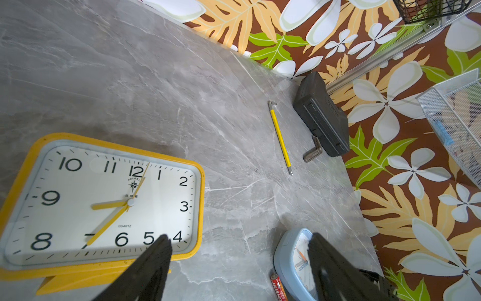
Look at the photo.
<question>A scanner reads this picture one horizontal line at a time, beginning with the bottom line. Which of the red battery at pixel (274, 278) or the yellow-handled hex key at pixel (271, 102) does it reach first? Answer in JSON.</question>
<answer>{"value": "the red battery"}</answer>
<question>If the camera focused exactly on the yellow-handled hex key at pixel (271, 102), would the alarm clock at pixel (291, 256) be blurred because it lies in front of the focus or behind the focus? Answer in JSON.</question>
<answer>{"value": "in front of the focus"}</answer>
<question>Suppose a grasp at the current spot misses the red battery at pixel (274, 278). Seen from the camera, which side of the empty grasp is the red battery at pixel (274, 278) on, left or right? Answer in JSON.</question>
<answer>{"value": "right"}</answer>
